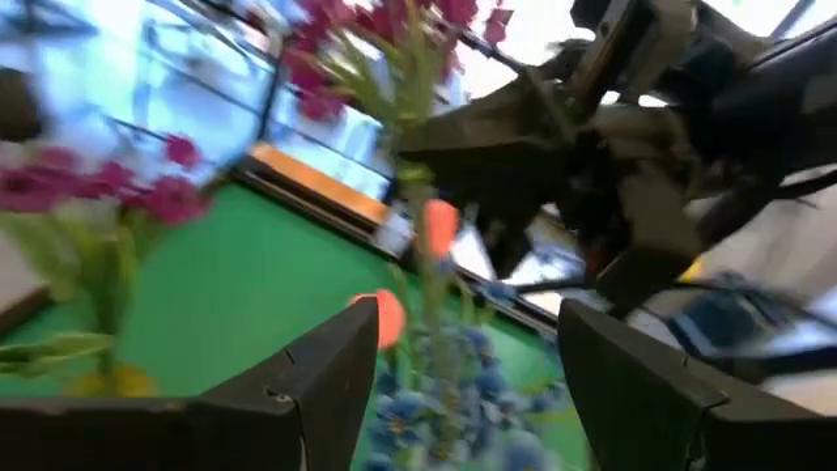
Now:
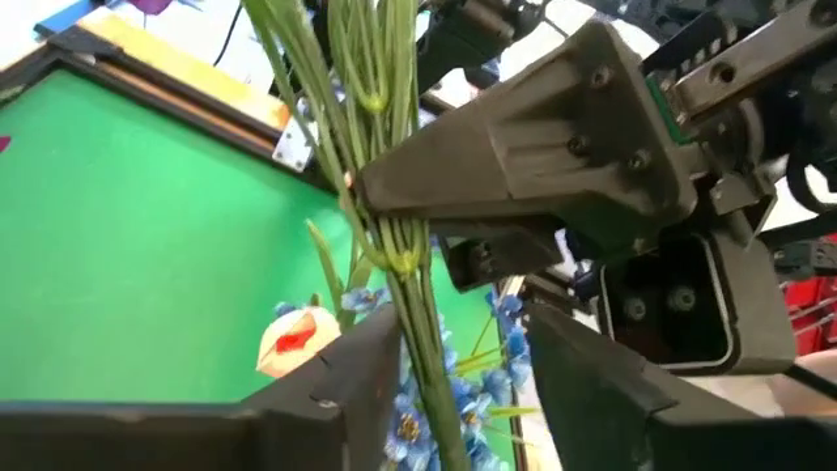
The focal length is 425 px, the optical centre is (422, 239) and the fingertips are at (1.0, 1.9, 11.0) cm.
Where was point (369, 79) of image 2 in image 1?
[404, 108]
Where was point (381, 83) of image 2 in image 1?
[411, 109]
